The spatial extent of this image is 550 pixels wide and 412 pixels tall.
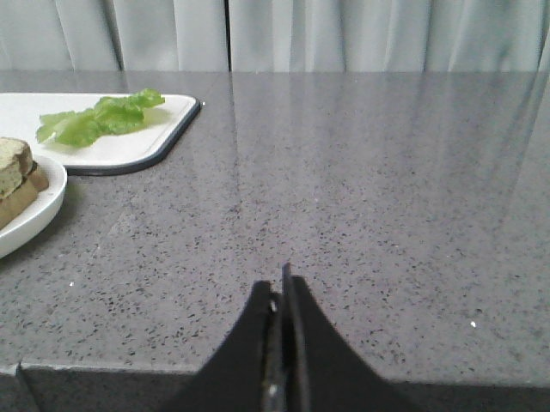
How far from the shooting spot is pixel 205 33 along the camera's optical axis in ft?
2.369

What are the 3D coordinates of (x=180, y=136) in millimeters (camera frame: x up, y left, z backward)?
(65, 101, -466)

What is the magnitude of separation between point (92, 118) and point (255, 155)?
18.4cm

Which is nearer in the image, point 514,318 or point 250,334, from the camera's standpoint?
point 250,334

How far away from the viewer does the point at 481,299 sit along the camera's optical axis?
9.36 inches

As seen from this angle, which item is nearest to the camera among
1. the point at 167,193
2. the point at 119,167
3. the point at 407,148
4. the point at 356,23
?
the point at 167,193

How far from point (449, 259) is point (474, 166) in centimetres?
15.7

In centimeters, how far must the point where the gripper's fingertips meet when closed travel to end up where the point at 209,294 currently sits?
13.4

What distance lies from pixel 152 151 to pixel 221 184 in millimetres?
92

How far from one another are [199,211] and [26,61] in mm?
629

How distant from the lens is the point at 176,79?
27.51 inches

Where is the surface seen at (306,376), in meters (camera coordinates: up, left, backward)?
(-0.030, -0.006, -0.070)

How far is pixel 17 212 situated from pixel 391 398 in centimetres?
31.4

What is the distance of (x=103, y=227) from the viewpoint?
0.306 metres

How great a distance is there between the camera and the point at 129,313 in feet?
0.755

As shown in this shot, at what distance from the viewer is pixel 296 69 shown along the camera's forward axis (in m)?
0.749

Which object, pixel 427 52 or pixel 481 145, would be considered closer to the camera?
pixel 481 145

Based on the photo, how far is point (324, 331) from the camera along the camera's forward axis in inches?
3.34

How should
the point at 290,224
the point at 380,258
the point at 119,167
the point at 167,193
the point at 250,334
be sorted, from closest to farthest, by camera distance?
the point at 250,334, the point at 380,258, the point at 290,224, the point at 167,193, the point at 119,167

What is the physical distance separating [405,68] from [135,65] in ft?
1.548

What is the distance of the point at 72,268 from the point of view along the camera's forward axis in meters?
0.264

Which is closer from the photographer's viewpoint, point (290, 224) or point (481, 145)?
point (290, 224)

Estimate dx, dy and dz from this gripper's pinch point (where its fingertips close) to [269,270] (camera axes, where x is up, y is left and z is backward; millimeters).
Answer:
(-14, 5, -144)

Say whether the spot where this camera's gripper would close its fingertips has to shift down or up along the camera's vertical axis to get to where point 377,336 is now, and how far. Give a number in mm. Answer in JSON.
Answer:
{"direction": "down", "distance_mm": 39}

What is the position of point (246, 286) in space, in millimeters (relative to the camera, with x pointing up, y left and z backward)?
(-53, 15, -248)

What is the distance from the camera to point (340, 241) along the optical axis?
0.288m

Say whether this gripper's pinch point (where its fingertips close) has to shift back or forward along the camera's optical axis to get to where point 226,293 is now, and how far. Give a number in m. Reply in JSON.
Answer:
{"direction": "forward", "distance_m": 0.127}
